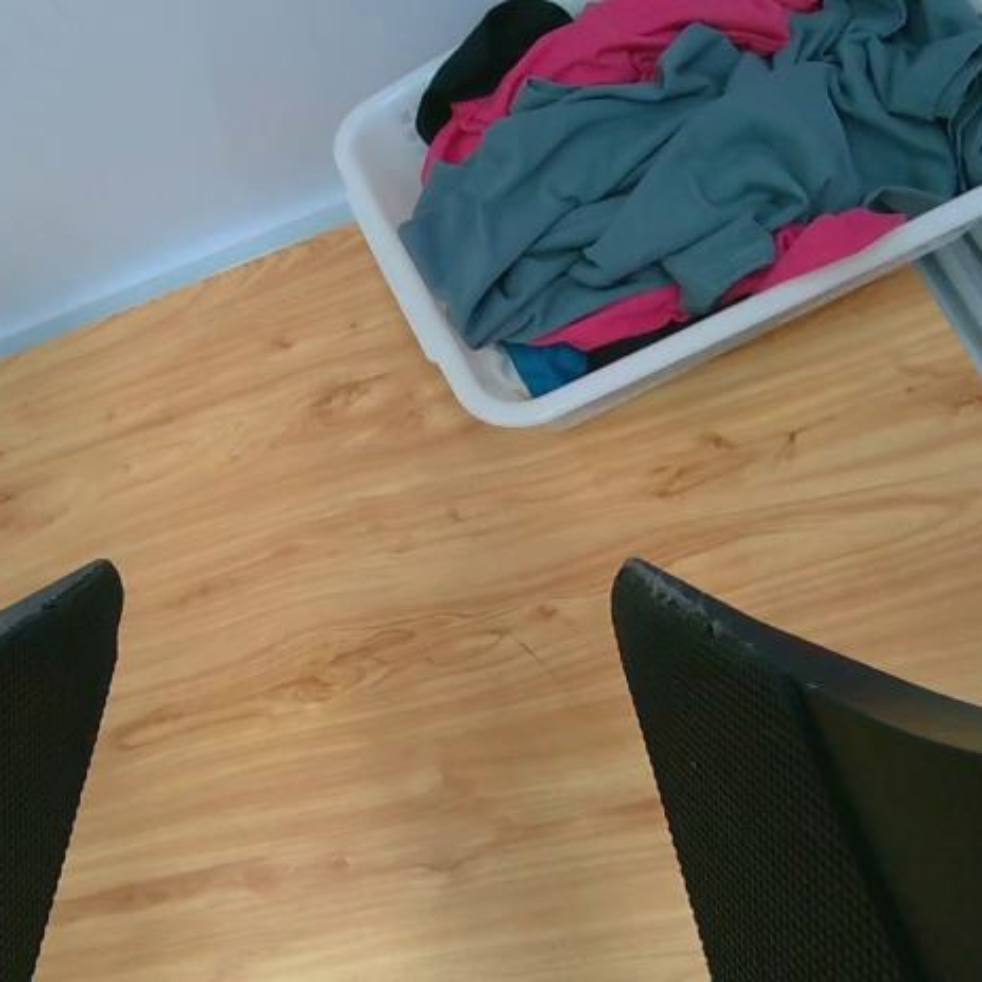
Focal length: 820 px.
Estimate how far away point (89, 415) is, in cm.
64.5
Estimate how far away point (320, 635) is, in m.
0.511
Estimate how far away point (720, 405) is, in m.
0.484
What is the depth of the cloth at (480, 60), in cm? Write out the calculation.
Real span ~ 10.3 cm
Edge pixels: (415, 121), (544, 2)
Span in pixels = sqrt((544 - 415)**2 + (121 - 2)**2) = 176 px
Depth = focal length * real span / span in pixels = 820 * 10.3 / 176 = 48.0 cm
